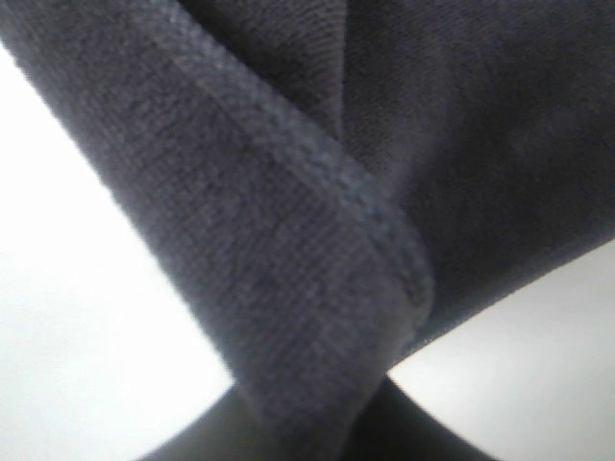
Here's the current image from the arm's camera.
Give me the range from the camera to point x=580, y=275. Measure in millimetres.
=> 190 millimeters
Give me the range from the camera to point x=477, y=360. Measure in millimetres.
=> 212 millimeters
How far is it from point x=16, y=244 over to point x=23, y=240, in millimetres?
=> 5 millimeters
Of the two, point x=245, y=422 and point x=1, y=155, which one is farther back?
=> point x=1, y=155
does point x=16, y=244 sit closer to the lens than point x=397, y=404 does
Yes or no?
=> no
